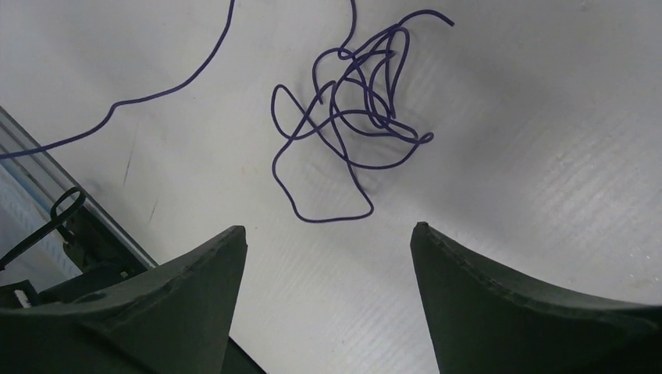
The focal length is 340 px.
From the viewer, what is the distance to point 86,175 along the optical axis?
1.057ft

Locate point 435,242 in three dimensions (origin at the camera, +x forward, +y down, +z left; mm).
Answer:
(117, 18, -36)

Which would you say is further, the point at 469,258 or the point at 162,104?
the point at 162,104

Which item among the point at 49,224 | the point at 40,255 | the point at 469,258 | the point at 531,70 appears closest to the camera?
the point at 469,258

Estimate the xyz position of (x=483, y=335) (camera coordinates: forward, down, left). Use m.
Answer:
(0.080, 0.035, -0.037)

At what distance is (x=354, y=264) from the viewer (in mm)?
211

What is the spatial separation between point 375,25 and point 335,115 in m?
0.051

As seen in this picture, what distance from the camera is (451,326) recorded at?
0.101m

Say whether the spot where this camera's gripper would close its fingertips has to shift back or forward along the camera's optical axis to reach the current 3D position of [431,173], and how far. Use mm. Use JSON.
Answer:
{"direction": "forward", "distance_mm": 27}

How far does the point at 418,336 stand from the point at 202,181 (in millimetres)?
184

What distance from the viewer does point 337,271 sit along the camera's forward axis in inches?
8.57

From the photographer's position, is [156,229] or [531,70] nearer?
[531,70]

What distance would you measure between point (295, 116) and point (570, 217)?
15.2cm

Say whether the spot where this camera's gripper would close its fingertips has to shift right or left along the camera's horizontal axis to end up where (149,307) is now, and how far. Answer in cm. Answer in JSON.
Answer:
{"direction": "left", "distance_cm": 3.7}

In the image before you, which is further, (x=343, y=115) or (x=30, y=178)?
(x=30, y=178)

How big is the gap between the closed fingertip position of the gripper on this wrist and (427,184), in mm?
63

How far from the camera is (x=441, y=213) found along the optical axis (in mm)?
179

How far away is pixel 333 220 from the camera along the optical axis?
0.210m

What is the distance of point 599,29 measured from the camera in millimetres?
134

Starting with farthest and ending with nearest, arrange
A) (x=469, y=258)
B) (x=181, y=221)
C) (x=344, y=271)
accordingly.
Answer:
(x=181, y=221), (x=344, y=271), (x=469, y=258)

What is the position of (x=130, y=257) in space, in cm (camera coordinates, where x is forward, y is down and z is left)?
(31.7, 6.4, 19.0)

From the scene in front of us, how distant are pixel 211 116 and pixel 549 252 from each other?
0.218m

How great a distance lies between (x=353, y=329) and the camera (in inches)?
8.80

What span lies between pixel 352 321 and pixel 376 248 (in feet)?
0.189

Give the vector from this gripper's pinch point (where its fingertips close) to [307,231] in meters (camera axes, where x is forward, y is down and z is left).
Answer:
(0.072, 0.009, 0.015)

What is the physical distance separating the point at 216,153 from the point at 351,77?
0.376 ft

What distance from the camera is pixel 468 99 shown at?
0.160 m
